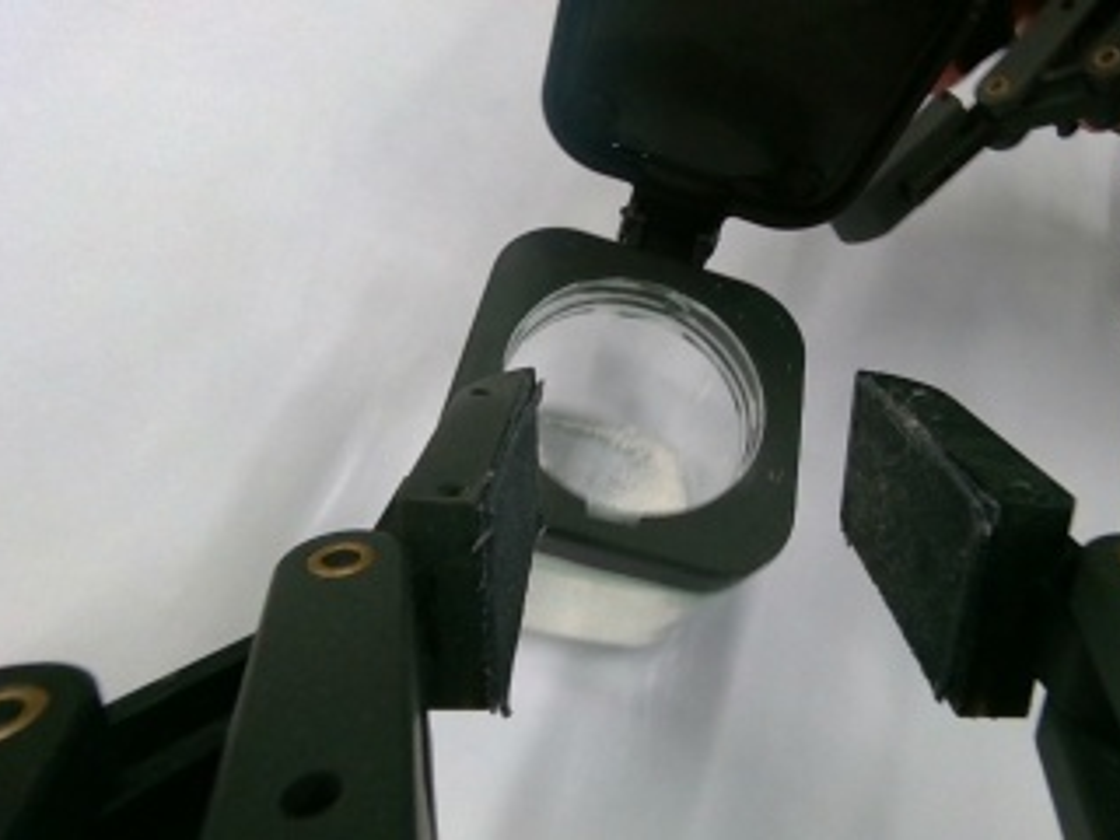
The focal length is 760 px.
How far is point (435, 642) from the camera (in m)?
0.078
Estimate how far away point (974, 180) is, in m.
0.344
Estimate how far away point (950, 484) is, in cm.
7.8
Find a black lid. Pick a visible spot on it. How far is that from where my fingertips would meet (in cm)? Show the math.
Where the fingertips would meet: at (687, 433), depth ≈ 11.2 cm
Black lid: at (736, 103), depth ≈ 15.0 cm
Ahead = object depth − fingertip depth = 15.0 − 11.2 = 3.8 cm
Right of the fingertips ≈ 1.3 cm
Down from the fingertips ≈ -6.5 cm
Distance = √(ahead² + right² + down²) = √(3.8² + 1.3² + (-6.5)²) = 7.6 cm
